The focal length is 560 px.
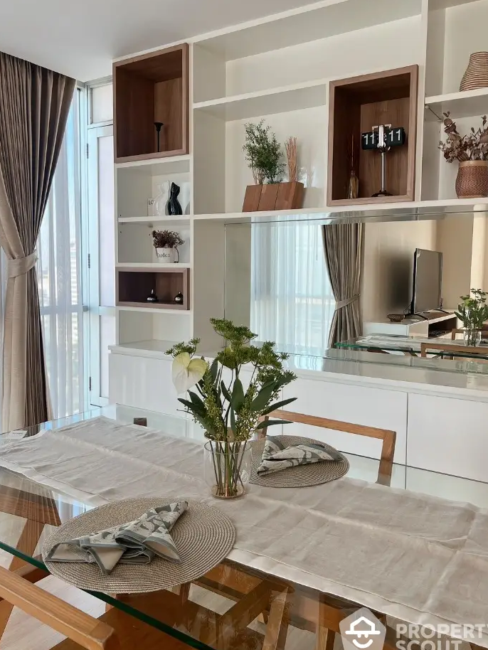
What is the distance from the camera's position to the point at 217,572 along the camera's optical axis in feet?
3.65

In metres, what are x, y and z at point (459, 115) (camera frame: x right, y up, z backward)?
(1.00, 0.97, -2.57)

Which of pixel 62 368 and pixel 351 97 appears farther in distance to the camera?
pixel 62 368

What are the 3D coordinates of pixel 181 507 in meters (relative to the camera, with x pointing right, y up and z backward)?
(-0.15, -0.43, -1.32)

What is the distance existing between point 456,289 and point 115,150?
2096 millimetres

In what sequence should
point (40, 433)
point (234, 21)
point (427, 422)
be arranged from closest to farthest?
1. point (40, 433)
2. point (427, 422)
3. point (234, 21)

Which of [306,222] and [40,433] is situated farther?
[306,222]

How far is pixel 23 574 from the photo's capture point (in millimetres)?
1484

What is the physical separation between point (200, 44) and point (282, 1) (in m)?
0.62

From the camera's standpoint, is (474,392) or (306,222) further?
(306,222)

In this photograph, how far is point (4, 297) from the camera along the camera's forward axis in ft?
11.4

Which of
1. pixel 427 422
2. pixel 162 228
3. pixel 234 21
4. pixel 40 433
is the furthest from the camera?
pixel 162 228

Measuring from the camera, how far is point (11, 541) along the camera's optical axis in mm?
1249

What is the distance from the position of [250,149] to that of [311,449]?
193 centimetres

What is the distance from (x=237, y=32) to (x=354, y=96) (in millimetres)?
710

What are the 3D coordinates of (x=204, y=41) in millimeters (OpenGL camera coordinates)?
(-214, 1534, -2995)

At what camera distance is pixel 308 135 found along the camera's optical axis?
3.04 m

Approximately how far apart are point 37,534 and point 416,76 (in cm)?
227

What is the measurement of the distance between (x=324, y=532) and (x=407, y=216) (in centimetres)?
190

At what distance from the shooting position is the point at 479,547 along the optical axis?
3.91ft

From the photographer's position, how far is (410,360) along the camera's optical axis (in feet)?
9.22

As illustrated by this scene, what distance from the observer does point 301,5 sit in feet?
8.63

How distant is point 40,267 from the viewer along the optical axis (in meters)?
3.71
